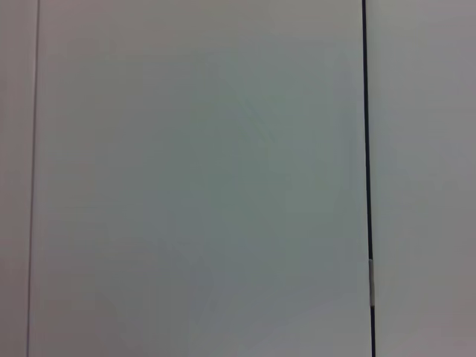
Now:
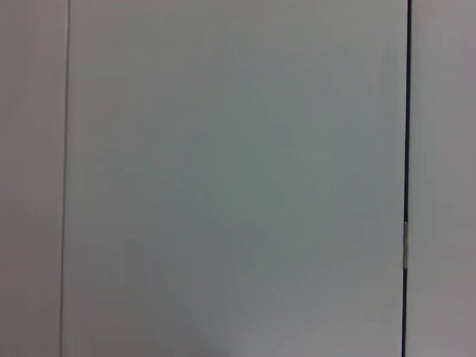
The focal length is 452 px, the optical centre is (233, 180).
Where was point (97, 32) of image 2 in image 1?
[65, 77]
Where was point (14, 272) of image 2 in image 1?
out of view
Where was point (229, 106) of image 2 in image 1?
[197, 148]
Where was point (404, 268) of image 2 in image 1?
[372, 306]
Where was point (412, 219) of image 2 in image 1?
[376, 257]
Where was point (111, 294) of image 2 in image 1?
[80, 341]
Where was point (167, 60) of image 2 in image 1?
[135, 104]
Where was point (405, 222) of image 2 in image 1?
[370, 260]
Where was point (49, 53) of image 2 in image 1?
[16, 98]
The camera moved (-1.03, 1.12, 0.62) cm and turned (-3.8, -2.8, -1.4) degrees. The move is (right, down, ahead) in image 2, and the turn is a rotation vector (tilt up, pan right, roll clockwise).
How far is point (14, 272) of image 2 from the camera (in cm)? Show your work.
In image 1: out of view, so can't triangulate
Estimated depth ≈ 60.8 cm
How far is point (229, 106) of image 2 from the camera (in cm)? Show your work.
In image 1: (197, 148)
Lens distortion: small
With the camera's turn undone = (197, 148) rotated by (3.8, 2.8, 1.4) degrees = (220, 117)
Disparity in y = 117 − 106 = 11 px
Pixels from centre = 117 − 180 = -63 px
Depth = (focal length × move down − pixels from centre × move ahead) ÷ disparity = (452 × 1.12 − (-63) × 0.62) ÷ 11 = (506.24 − (-39.06)) ÷ 11 = 545.3 ÷ 11 = 49.6 cm
